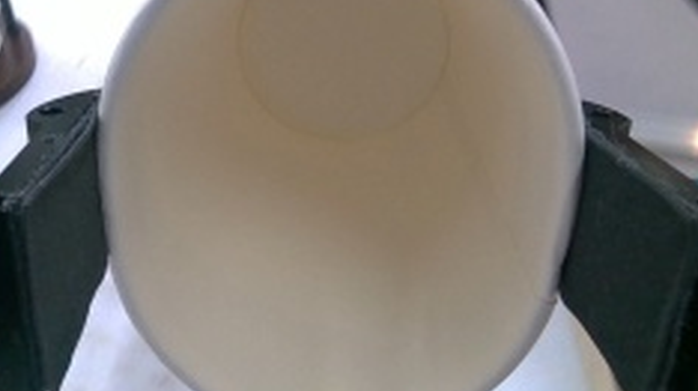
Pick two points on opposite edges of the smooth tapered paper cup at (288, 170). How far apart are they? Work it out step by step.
Actual size ≈ 6.5 cm
Opposite edges: (102, 170), (577, 170)
Size in the image = 577 - 102 = 475 px
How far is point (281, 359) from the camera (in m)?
0.099
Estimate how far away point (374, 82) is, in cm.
14.3
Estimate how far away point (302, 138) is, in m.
0.147
